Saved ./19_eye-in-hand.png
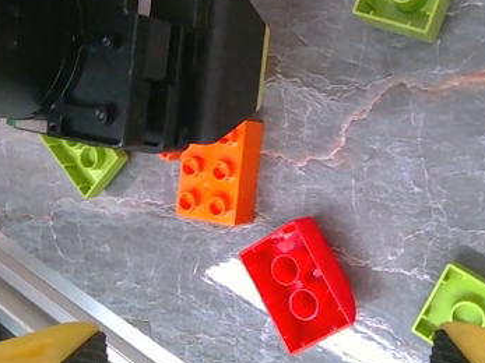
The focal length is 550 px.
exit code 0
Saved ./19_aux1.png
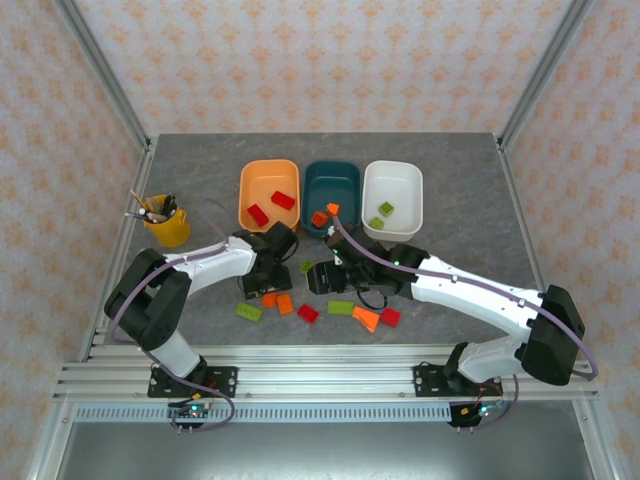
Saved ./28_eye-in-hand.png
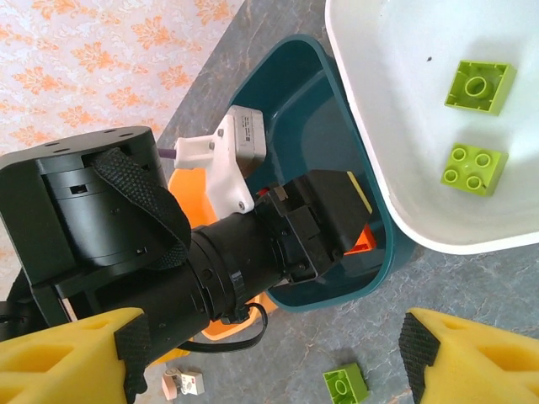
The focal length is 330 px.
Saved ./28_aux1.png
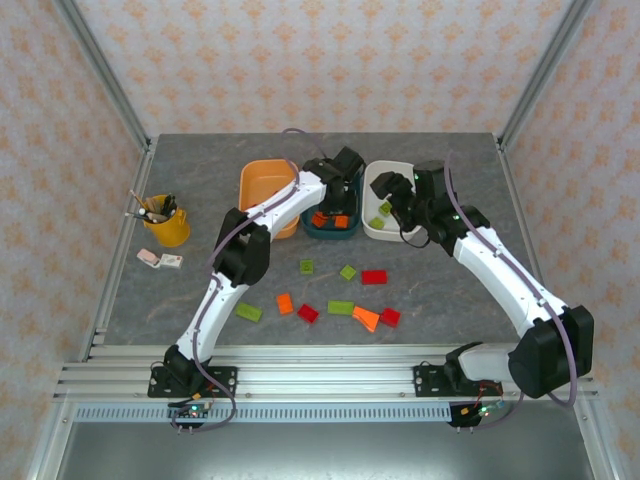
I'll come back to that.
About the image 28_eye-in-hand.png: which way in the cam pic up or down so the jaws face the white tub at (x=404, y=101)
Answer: Up in the wrist-cam view.
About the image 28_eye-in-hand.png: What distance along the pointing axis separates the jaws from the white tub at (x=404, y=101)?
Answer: Estimated 0.220 meters.
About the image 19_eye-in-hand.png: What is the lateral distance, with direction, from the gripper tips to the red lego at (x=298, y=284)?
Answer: It comes to 0.013 meters to the right.
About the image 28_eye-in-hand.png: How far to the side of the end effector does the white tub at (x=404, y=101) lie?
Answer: Roughly 0.112 meters to the right for the white tub at (x=404, y=101).
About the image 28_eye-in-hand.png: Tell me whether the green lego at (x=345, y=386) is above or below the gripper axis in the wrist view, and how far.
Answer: 0.227 meters down in the wrist view.
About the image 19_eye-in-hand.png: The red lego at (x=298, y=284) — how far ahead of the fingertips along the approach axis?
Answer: About 0.113 meters, forward only.
